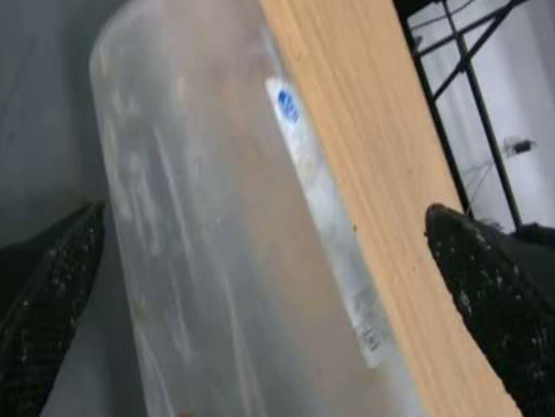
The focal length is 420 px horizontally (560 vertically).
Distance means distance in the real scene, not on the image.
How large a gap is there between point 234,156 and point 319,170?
2.4 cm

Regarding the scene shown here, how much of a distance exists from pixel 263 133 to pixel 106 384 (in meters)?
0.08

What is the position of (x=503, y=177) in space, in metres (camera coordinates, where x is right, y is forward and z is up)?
(1.230, 2.416, 0.129)

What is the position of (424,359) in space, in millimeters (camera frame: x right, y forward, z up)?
(99, 297, -77)

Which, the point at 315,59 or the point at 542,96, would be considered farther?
the point at 542,96

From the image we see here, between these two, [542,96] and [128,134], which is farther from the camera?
[542,96]

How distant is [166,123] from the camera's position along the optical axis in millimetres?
105

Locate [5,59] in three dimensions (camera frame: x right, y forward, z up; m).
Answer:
(-0.083, 0.116, 0.034)

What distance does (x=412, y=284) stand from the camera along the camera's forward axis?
0.989 ft

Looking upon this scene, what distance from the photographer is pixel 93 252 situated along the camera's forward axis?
109 mm

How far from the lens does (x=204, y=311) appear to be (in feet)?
0.33

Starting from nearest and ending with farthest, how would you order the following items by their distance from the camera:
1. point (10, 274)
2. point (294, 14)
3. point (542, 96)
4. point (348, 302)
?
point (10, 274), point (348, 302), point (294, 14), point (542, 96)

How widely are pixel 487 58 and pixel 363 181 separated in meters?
2.27

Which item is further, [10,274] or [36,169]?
[36,169]

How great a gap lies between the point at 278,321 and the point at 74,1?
11.0 centimetres

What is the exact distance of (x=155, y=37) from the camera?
0.11 m

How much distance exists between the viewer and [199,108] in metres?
0.10

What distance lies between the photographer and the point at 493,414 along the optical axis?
379mm

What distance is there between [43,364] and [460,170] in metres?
2.67

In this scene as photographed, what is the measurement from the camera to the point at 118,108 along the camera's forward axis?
0.11 metres

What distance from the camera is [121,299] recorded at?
13.4cm

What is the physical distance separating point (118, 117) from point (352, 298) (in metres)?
0.07

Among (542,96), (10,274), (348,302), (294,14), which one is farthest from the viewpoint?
(542,96)
